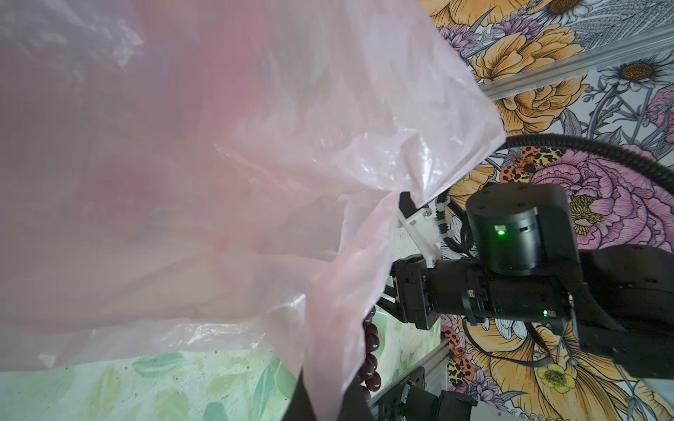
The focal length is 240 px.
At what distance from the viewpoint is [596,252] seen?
207 millimetres

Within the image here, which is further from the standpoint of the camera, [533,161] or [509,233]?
[533,161]

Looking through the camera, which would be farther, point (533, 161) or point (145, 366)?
point (533, 161)

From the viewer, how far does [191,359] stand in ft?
0.730

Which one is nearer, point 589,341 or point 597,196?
point 589,341

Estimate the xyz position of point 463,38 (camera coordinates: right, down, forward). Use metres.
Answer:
(0.336, -0.382, 0.588)

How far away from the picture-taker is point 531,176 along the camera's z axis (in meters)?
0.671

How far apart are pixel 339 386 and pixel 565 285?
0.731 ft

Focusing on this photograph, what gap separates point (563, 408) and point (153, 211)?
36.37 inches

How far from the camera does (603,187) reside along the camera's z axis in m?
0.576

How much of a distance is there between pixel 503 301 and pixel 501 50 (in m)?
0.671

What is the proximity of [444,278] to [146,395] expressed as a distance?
29.4 cm

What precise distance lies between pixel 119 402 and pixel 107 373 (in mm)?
25

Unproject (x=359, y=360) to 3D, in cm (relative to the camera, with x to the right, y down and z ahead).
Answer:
(1.0, 4.7, 7.6)

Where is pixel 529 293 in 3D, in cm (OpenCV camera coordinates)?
(17.7, 7.5, 20.8)

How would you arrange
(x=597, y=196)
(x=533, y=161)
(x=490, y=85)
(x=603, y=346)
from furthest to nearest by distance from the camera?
(x=490, y=85) → (x=533, y=161) → (x=597, y=196) → (x=603, y=346)

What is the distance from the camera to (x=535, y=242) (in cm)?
18.7

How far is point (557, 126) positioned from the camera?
0.645 m

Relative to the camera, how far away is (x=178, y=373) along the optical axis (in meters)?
0.215

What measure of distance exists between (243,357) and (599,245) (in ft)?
2.651

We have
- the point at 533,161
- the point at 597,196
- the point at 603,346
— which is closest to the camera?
the point at 603,346

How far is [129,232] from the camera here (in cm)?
18.3

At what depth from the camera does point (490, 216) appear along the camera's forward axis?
0.189m
